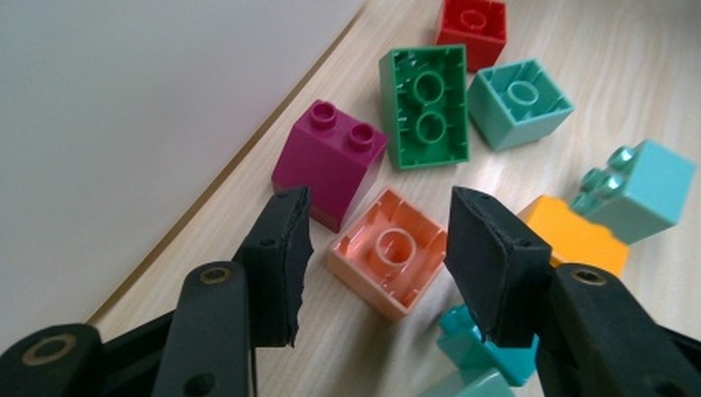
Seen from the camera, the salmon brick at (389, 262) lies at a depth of 4.5 inches.
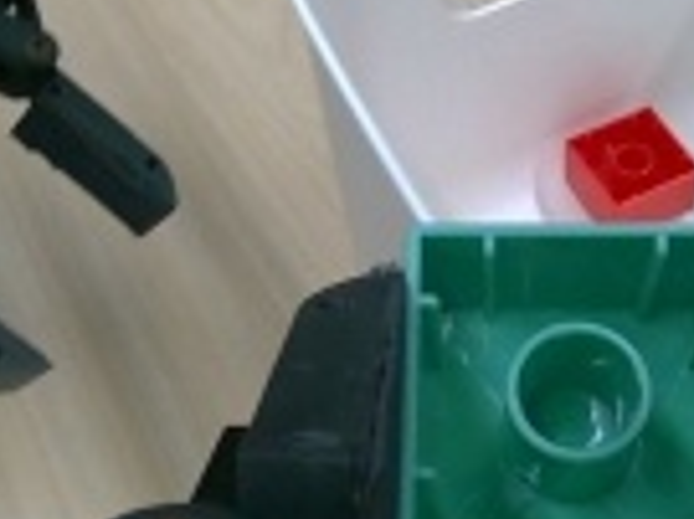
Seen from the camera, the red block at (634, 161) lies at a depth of 13.5 inches.
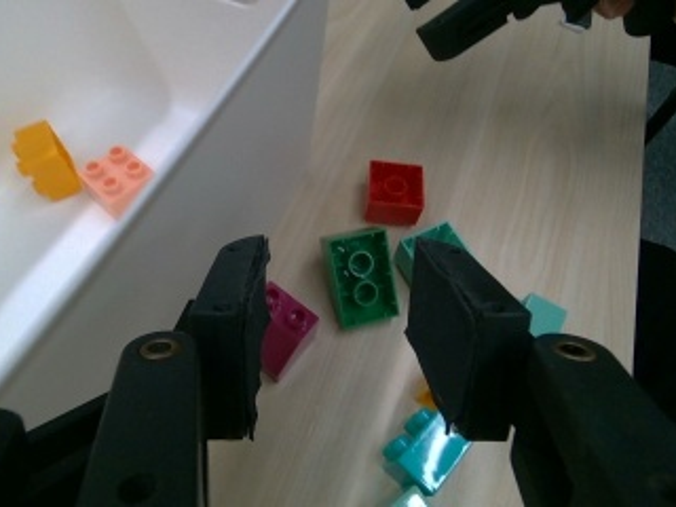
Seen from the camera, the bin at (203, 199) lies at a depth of 5.4 inches.
